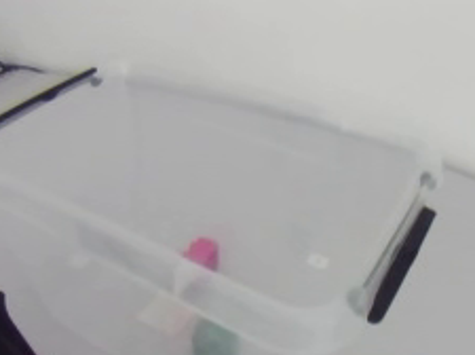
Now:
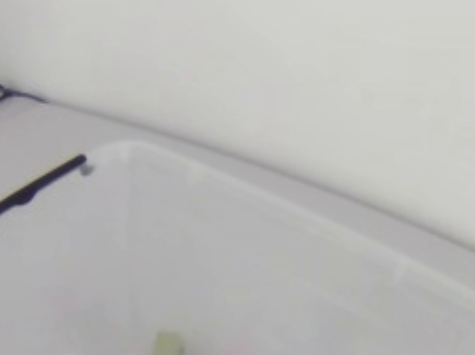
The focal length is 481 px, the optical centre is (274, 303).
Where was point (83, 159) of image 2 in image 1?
[94, 71]
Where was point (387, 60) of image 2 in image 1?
[345, 3]
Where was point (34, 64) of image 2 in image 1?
[32, 39]
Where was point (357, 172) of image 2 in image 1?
[327, 104]
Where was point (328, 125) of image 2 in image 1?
[298, 65]
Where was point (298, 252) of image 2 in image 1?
[268, 124]
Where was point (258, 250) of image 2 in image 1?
[237, 128]
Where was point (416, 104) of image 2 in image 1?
[373, 38]
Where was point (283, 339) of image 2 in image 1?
[262, 203]
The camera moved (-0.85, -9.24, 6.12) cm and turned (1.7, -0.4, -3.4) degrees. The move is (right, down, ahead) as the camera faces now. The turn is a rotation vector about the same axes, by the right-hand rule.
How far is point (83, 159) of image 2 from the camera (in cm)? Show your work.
In image 1: (94, 71)
Lens distortion: too large to triangulate
Depth by eye ≈ 28.5 cm
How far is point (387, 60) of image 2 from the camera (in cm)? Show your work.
In image 1: (345, 3)
Lens distortion: too large to triangulate
Depth by eye ≈ 46.9 cm
